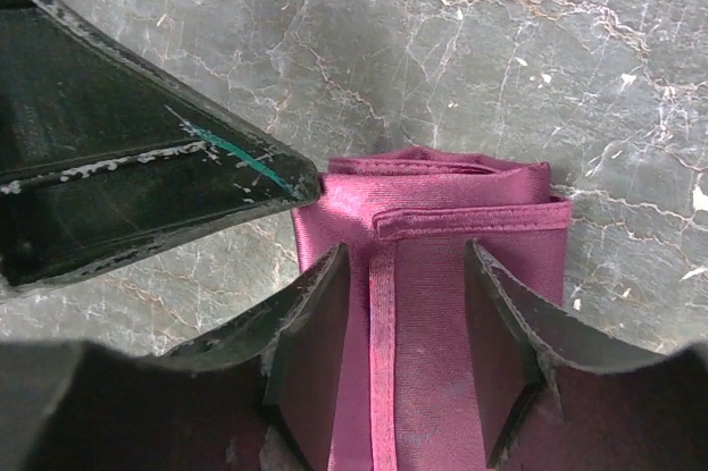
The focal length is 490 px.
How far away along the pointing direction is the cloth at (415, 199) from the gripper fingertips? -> Still 12 mm.
